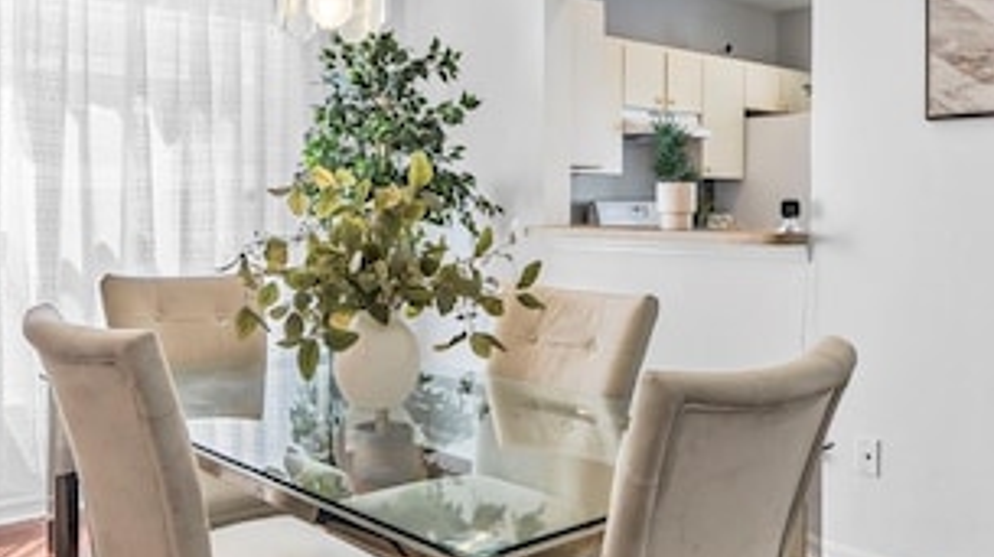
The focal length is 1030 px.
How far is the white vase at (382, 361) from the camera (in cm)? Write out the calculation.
Edges: (369, 317), (369, 417)
Physical size ≈ 21.4 cm
Apparent size = 417 - 317 = 100 px
Distance from the camera = focal length * physical size / apparent size = 1030 * 21.4 / 100 = 220.4 cm
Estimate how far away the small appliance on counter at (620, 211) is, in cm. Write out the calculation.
Edges: (590, 213), (656, 213)
Physical size ≈ 36.0 cm
Apparent size = 656 - 590 = 66 px
Distance from the camera = focal length * physical size / apparent size = 1030 * 36.0 / 66 = 561.8 cm
